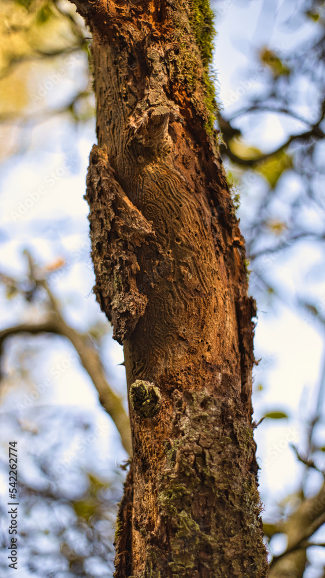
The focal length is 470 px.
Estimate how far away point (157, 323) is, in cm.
54.3
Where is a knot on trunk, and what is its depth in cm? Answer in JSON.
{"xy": [145, 398], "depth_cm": 50.0}
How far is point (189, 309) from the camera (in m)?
0.539
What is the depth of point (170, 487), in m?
0.474
